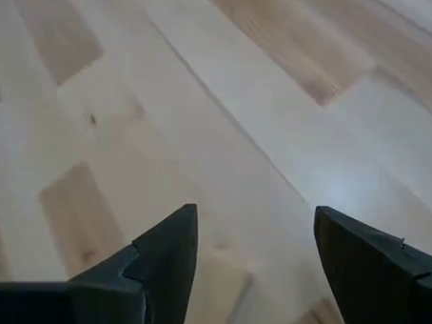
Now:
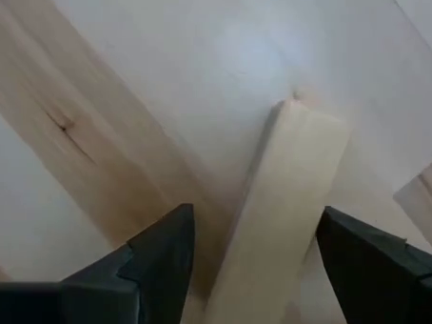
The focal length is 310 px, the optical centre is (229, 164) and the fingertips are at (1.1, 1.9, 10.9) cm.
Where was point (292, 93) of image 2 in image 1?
[218, 244]
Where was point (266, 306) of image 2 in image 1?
out of view
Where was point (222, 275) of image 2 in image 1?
out of view
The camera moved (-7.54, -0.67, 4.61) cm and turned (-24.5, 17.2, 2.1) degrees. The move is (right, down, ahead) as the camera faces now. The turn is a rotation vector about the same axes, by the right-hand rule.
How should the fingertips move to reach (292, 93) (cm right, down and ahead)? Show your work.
Same point in image 1: (218, 244)
Lens distortion: small
With the camera's turn undone = (218, 244) rotated by (24.5, -17.2, -2.1) degrees = (121, 111)
Shift in x = 121 - 292 = -171 px
Pixels from centre = 121 - 229 = -108 px
Depth = (focal length * move right - pixels from centre * move ahead) / shift = (310 * (-7.54) - (-108) * 4.61) / (-171) = (-2337.4 - (-497.88)) / (-171) = -1839.52 / (-171) = 10.8 cm
Right of the camera = (x - centre x) * depth / focal length = (292 - 229) * 10.8 / 310 = 2.2 cm
Down from the camera = (y - centre y) * depth / focal length = (93 - 164) * 10.8 / 310 = -2.5 cm
From the fingertips = (right, down, depth) - fingertips = (2.2, -2.5, 10.8) - (1.1, 1.9, 10.9) = (1.1, -4.4, -0.1) cm
Between the fingers? no
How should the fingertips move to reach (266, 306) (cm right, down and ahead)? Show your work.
Same point in image 1: out of view, so can't triangulate
Depth by eye: about 10.0 cm
Right of the camera = (x - centre x) * depth / focal length = (266 - 229) * 10.0 / 310 = 1.2 cm
Down from the camera = (y - centre y) * depth / focal length = (306 - 164) * 10.0 / 310 = 4.6 cm
From the fingertips = (right, down, depth) - fingertips = (1.2, 4.6, 10.0) - (1.1, 1.9, 10.9) = (0.1, 2.7, -0.9) cm
Between the fingers? no
